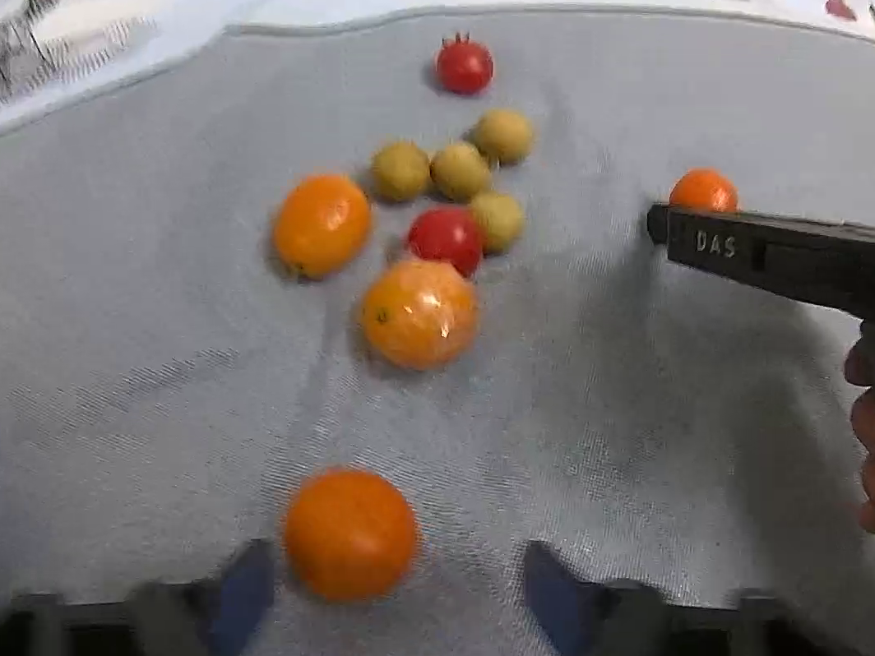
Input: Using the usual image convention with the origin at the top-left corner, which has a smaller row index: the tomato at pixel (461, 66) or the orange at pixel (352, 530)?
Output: the tomato
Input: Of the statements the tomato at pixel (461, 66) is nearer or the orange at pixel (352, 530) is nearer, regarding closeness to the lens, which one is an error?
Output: the tomato is nearer
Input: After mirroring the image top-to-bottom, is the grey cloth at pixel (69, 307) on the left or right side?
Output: left
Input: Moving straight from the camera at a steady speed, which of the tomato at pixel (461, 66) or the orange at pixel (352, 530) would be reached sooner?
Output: the orange
